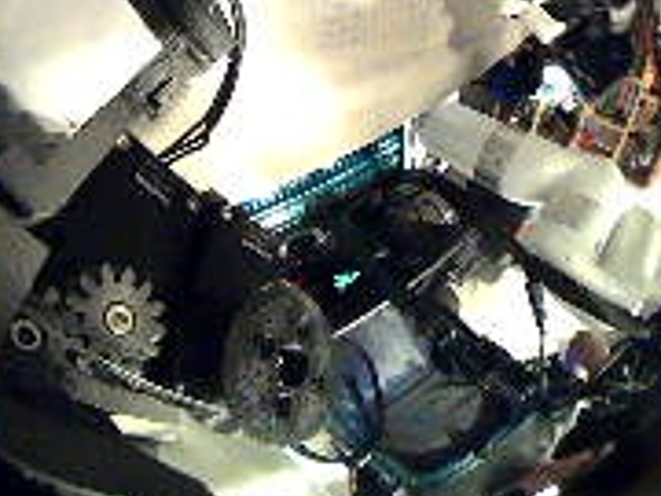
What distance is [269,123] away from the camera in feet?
0.60

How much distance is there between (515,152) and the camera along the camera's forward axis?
325 millimetres

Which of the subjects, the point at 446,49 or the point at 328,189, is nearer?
the point at 446,49

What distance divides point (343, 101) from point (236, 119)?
0.291 feet

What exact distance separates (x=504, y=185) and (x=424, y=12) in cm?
25.9

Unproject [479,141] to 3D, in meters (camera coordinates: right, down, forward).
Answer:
(0.210, -0.122, 0.357)

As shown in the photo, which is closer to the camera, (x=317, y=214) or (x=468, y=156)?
(x=468, y=156)

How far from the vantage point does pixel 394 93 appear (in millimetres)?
229

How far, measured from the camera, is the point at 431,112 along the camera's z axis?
0.39 m

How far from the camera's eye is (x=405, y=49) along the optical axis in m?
0.20

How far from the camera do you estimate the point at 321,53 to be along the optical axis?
6.25 inches

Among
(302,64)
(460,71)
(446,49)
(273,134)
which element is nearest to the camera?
(302,64)

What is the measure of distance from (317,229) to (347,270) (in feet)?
0.39

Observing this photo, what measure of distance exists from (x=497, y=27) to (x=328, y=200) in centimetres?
34.4

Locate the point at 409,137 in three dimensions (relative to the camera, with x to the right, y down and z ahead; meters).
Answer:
(0.129, -0.163, 0.425)

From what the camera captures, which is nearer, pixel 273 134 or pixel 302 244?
pixel 273 134

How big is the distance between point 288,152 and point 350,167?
0.703 ft

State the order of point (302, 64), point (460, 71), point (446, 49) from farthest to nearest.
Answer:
point (460, 71), point (446, 49), point (302, 64)

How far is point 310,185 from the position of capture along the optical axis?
396mm

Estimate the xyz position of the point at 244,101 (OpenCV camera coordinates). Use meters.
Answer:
(-0.057, -0.089, 0.159)

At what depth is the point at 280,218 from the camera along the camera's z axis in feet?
1.35

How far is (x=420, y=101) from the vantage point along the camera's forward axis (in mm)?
258
